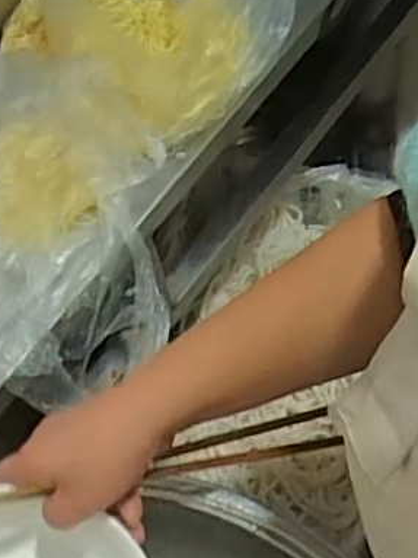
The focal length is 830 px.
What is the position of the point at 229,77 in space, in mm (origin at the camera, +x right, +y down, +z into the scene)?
(19, -176, 744)

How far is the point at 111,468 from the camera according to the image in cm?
48.0

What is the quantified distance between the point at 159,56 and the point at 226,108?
7.3cm

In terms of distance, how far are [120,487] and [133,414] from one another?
0.156ft

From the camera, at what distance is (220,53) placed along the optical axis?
744mm

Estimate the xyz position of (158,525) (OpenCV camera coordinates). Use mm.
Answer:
(-43, 208, 701)

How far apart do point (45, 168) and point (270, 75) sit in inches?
9.37

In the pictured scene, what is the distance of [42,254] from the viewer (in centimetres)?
68.3

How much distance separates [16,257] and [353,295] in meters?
0.295

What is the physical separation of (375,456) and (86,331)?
40.0 centimetres

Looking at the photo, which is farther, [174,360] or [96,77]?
[96,77]

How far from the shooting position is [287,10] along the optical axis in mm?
754

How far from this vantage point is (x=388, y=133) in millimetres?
1709

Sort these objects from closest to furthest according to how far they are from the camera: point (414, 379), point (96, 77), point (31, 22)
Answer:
point (414, 379) < point (96, 77) < point (31, 22)

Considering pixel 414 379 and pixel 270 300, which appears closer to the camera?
pixel 414 379

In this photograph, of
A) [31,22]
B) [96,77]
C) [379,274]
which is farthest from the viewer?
[31,22]

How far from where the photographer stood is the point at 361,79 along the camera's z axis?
1023 mm

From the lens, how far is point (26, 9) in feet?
2.602

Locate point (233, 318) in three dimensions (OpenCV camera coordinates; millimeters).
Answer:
(14, 23, 472)

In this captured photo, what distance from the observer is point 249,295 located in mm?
478

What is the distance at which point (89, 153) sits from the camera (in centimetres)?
69.2

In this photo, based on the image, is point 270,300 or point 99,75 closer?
point 270,300

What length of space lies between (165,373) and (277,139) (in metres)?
0.621
